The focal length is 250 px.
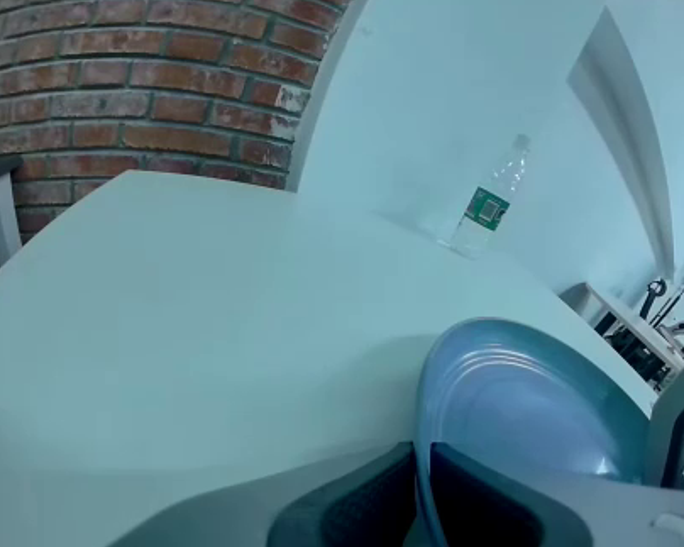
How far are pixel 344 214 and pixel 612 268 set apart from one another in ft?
5.876

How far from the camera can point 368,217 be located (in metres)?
0.432

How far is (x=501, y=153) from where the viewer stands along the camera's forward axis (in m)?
0.439

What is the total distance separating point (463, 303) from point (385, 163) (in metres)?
0.282

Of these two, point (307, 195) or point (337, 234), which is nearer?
point (337, 234)

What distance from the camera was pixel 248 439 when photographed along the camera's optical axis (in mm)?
98

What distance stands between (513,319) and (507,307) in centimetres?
3.0

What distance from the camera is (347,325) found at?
18.3cm

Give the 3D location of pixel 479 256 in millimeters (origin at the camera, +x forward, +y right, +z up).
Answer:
(456, 266, 42)

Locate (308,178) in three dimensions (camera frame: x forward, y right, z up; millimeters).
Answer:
(417, -55, 149)

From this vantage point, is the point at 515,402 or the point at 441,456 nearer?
the point at 441,456

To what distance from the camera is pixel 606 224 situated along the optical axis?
0.855m

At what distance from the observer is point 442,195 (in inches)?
18.57

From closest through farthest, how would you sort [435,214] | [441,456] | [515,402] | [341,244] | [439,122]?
1. [441,456]
2. [515,402]
3. [341,244]
4. [439,122]
5. [435,214]

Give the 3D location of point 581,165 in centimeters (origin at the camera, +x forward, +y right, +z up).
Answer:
(67.6, 84.0, 46.7)

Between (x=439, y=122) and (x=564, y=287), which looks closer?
(x=439, y=122)

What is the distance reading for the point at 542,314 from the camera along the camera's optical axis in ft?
1.015

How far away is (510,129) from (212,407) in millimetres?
599

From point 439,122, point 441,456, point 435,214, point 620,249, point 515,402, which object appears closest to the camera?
point 441,456

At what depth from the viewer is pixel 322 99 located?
375 millimetres

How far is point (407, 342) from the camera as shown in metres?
0.182

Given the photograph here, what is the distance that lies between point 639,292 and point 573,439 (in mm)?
2918

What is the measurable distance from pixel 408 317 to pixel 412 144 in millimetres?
334
